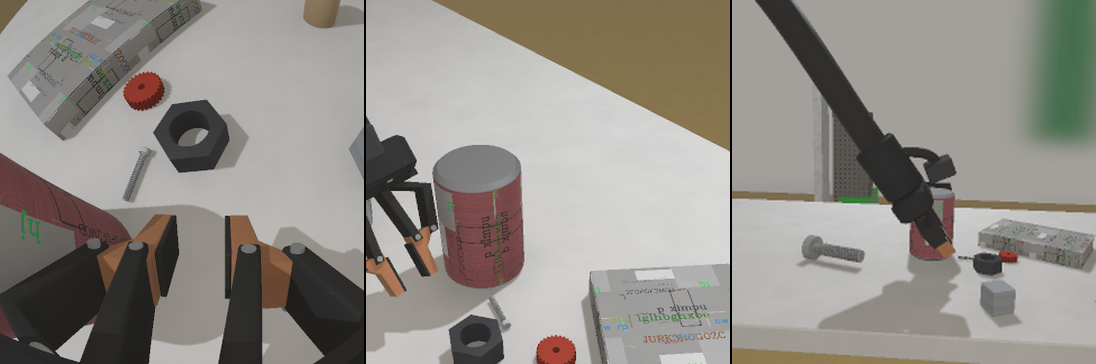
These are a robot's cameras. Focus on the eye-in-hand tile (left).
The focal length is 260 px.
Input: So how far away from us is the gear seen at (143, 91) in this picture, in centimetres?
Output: Maybe 18.4 cm.
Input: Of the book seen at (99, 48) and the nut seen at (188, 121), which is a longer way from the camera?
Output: The book is the farther one.
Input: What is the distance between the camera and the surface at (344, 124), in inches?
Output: The depth is 5.8 in.
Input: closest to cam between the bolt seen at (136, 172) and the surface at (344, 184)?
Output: The closer one is the surface at (344, 184).
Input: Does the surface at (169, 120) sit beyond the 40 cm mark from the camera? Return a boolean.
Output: False
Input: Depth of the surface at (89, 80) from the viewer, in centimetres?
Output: 18.7 cm, roughly.
